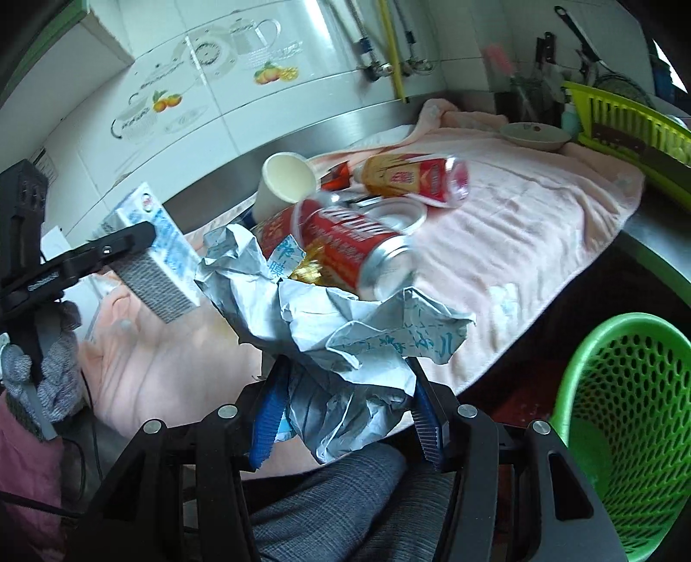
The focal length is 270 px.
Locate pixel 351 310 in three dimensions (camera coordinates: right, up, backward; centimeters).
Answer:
(0.2, -0.5, -9.2)

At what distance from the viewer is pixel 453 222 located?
0.286 m

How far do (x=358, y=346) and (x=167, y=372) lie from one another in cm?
26.2

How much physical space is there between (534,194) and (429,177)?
165 mm

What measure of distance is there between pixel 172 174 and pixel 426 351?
0.599m

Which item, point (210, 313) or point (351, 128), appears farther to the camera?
point (351, 128)

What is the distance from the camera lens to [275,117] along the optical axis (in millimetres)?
479

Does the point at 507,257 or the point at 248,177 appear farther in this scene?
the point at 248,177

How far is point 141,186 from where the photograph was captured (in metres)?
0.156

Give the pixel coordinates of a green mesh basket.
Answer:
[626, 411]

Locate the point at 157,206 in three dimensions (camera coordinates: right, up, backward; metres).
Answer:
(-0.159, 0.075, -0.176)

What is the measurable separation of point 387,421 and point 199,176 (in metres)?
0.589

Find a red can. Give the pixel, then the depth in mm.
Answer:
(354, 247), 197 mm

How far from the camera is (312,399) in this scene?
0.325 ft

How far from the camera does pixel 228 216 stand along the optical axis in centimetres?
49.2

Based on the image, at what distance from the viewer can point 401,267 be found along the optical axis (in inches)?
7.89

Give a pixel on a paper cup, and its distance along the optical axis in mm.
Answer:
(285, 182), 282 mm

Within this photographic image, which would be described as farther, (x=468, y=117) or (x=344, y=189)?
(x=468, y=117)

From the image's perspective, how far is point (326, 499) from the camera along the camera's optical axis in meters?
0.223

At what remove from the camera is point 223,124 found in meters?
0.437

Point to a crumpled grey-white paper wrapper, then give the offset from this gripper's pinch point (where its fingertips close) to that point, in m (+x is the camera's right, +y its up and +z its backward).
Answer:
[346,329], offset (-0.001, 0.025, 0.042)
